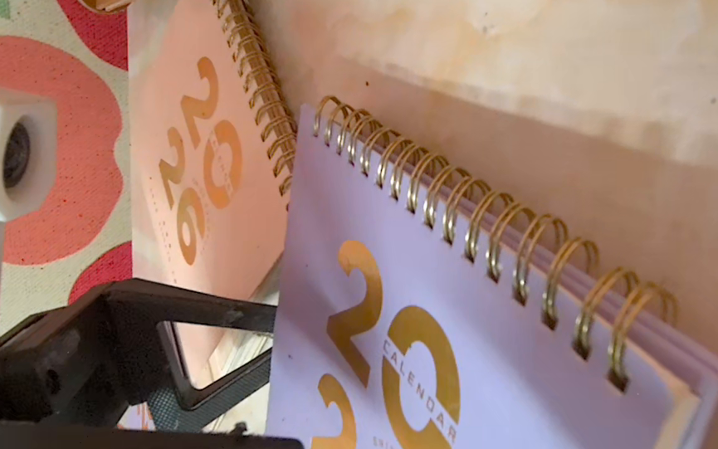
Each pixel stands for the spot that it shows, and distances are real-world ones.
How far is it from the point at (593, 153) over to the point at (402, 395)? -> 80 millimetres
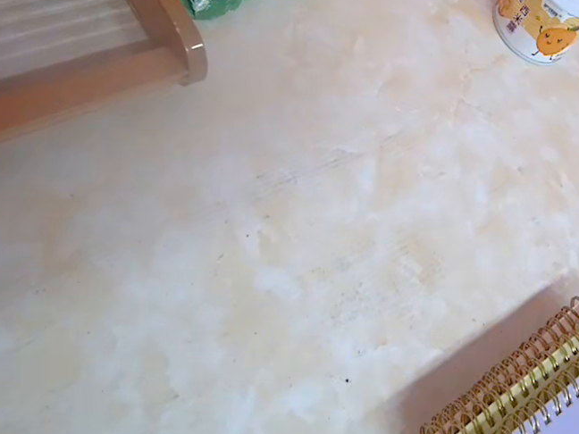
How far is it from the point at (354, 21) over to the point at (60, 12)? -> 180 millimetres
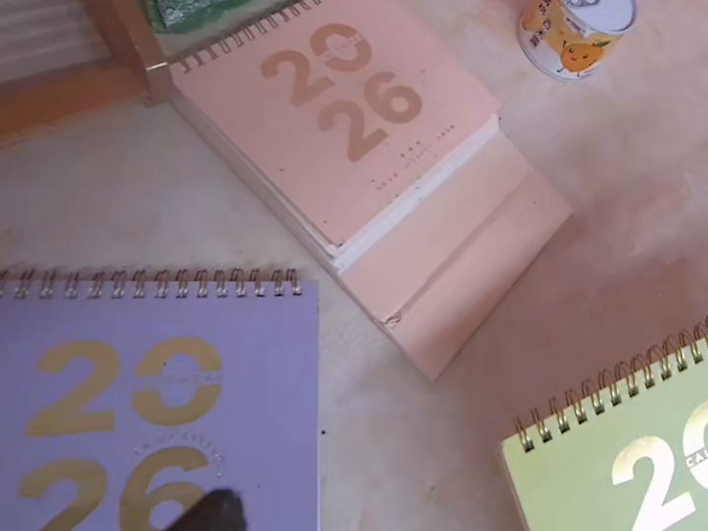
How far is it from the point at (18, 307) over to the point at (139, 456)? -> 78 millimetres
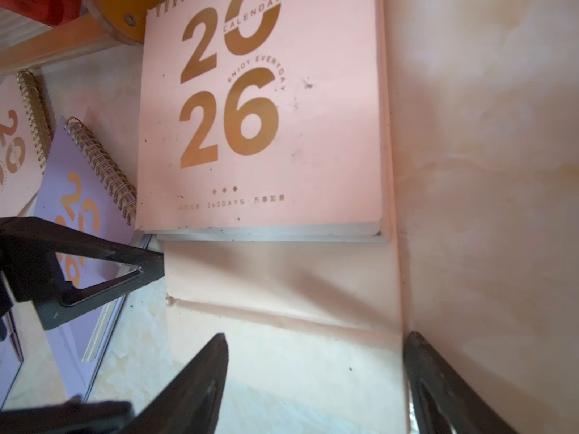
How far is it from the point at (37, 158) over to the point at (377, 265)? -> 367 millimetres
